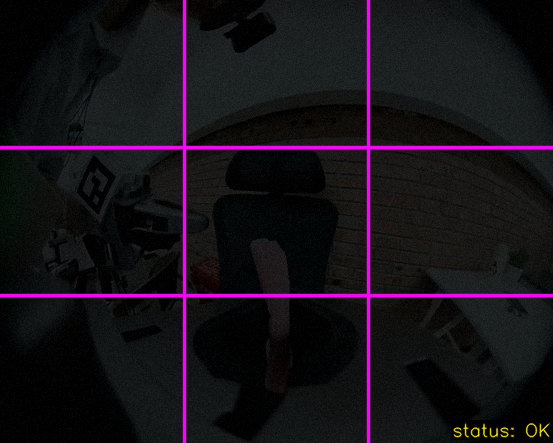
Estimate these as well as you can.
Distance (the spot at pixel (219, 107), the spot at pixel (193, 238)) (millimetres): 1043
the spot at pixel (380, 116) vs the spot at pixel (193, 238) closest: spot at pixel (380, 116)
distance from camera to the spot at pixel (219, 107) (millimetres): 567
